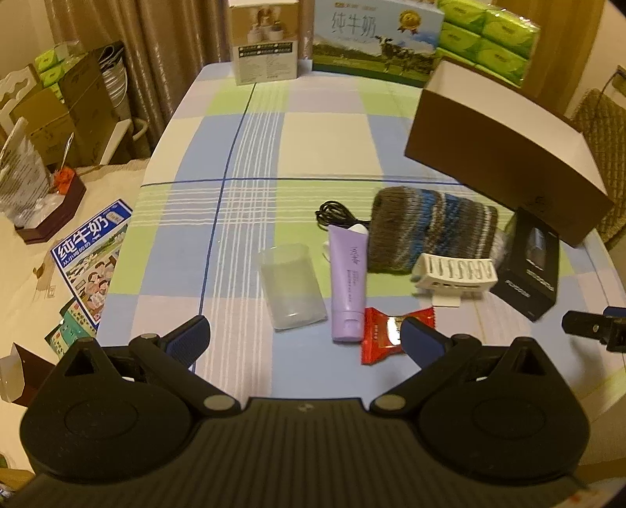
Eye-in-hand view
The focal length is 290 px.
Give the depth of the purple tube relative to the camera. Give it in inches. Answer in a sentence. The purple tube sits about 11.1 in away.
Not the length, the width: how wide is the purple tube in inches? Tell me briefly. The purple tube: about 1.2 in.
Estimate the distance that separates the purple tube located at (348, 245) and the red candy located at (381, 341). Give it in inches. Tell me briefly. Roughly 3.8 in in a straight line.
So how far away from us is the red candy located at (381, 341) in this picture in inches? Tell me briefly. Estimated at 9.4 in.
